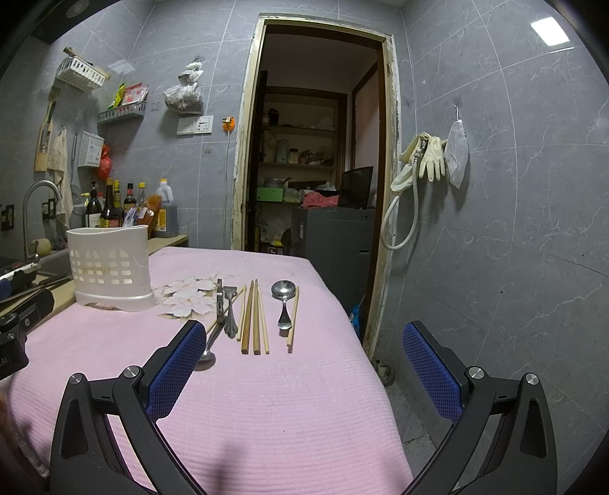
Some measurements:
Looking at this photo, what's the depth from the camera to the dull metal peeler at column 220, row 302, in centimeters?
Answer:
36.6 centimeters
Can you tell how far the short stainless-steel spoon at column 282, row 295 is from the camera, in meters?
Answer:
0.393 meters
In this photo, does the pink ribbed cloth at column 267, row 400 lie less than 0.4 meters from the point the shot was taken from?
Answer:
yep
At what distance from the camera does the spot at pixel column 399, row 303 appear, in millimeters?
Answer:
1134 millimeters
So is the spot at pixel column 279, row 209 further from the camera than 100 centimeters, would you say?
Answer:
yep
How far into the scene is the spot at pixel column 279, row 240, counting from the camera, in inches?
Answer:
88.5 inches
